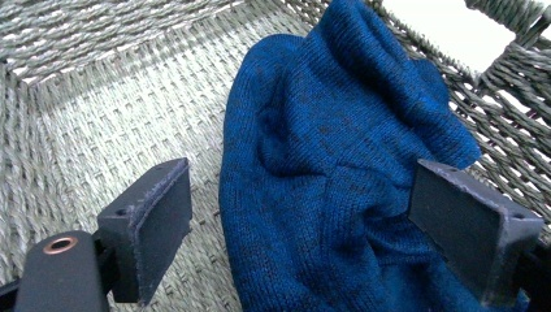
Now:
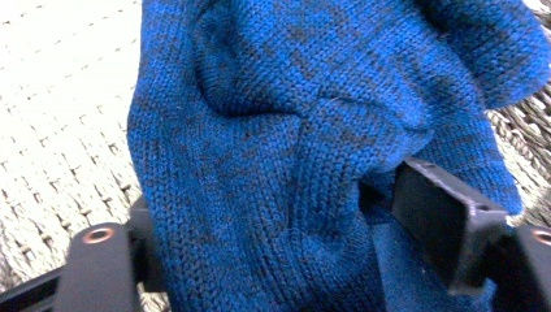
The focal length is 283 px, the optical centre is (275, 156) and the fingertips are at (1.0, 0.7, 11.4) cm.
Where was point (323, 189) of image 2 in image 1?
[341, 219]
